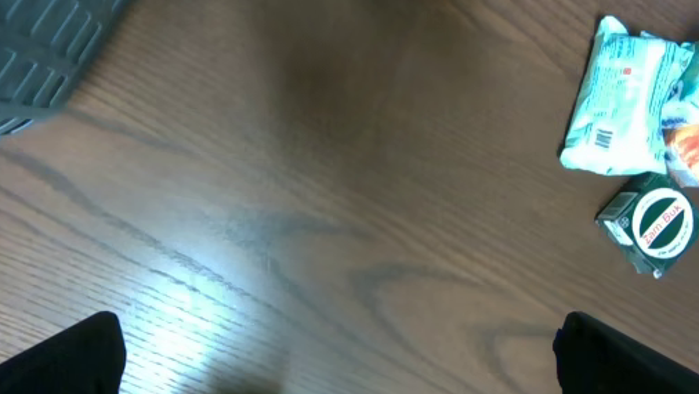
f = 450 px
> State the distance between the gripper fingertips and the small packets at (651, 111). Round it.
35 cm
> How far are the fingers' ends from the basket at (15, 26)? Round it.
20 cm
